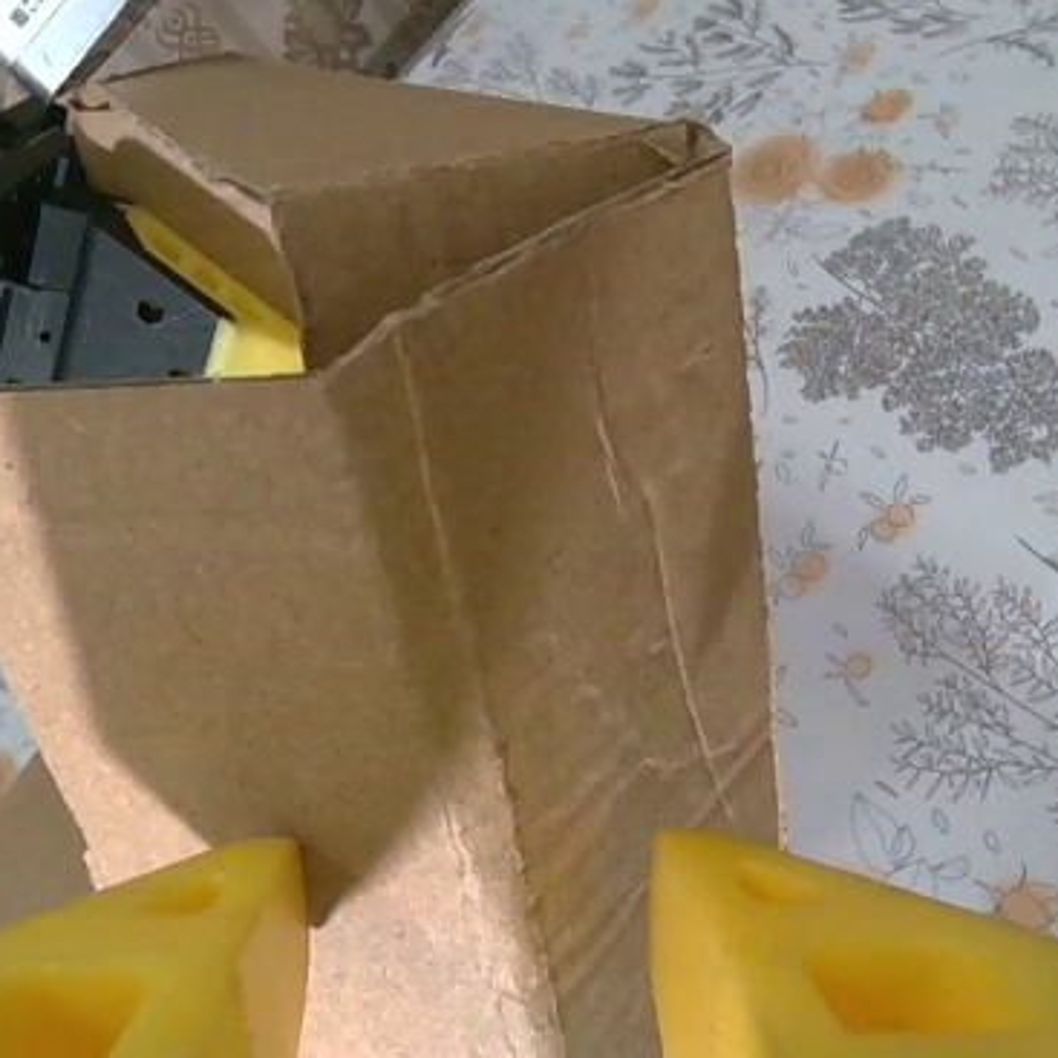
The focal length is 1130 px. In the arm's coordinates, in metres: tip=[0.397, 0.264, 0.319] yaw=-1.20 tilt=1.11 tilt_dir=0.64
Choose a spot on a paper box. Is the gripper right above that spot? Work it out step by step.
Paper box: at (407, 609)
Going straight down, the gripper lands at: (478, 886)
Gap right in the picture ≈ 0.010 m (as if seen from straight overhead; perspective puts the point's pixel left of the landing spot)
Gap up in the picture ≈ 0.011 m
Picture right, in the arm's axes = (cos(yaw), sin(yaw)) = (cos(-1.20), sin(-1.20)) = (0.362, -0.932)
Picture up, in the arm's axes = (-sin(yaw), cos(yaw)) = (0.932, 0.362)
Move = gap right × picture right + gap up × picture up = 0.010 × (0.362, -0.932) + 0.011 × (0.932, 0.362) = (0.014, -0.005) m
Target = tip + move = (0.397, 0.264) + (0.014, -0.005) = (0.411, 0.259) m
Distance to move = √(0.014² + (-0.005)²) = 0.015 m
Lined up (within 0.02 m)? 0.015 < 0.02, so yes
